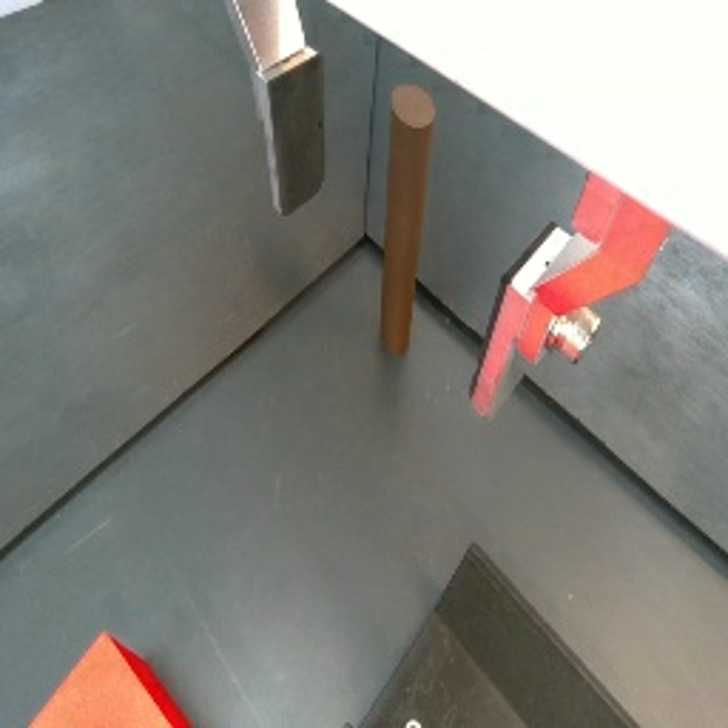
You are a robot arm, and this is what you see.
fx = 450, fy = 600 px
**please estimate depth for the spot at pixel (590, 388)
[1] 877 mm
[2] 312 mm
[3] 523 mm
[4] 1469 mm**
2

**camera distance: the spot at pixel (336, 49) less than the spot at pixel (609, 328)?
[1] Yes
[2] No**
2

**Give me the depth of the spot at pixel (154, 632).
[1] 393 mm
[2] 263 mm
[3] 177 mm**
2

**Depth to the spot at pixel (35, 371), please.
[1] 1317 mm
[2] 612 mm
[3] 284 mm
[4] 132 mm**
3

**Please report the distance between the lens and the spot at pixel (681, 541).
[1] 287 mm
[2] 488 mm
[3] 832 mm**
1

